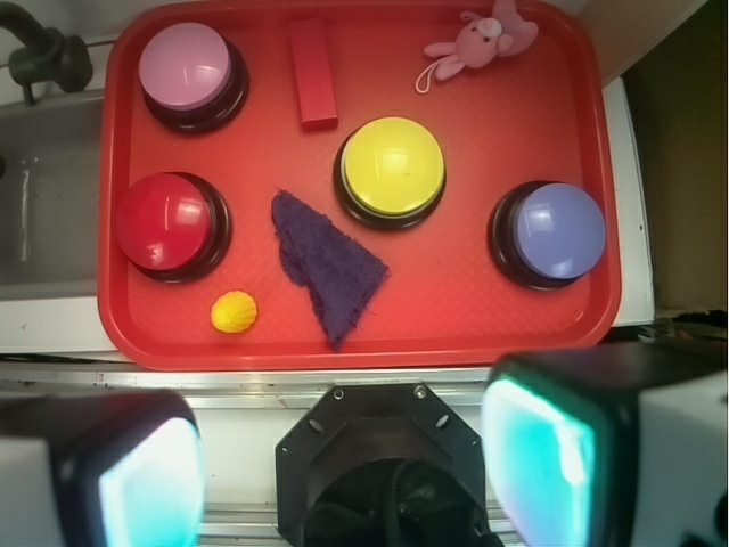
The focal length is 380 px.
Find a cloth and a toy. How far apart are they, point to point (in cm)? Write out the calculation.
Cloth: pixel (326, 263), depth ~ 27.9 cm
Toy: pixel (232, 311), depth ~ 26.3 cm
Difference across the image ~ 7.3 cm
Depth difference = 27.9 - 26.3 = 1.6 cm
Total distance = sqrt(difference across the image**2 + depth difference**2) = sqrt(7.3**2 + 1.6**2) = 7.5 cm
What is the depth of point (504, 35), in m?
0.30
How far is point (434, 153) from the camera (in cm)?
27.3
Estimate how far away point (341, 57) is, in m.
0.31
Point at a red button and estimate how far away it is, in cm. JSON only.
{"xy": [168, 223], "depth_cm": 26.4}
